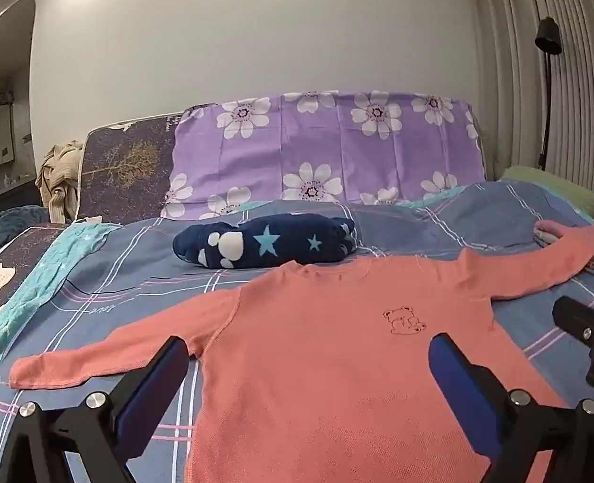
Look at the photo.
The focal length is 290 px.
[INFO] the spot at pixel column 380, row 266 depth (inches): 19.0
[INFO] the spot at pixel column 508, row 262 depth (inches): 17.2
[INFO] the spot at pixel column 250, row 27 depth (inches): 45.9
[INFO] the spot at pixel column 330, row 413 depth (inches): 9.4
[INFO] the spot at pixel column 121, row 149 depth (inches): 44.8
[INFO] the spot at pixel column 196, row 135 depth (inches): 46.4
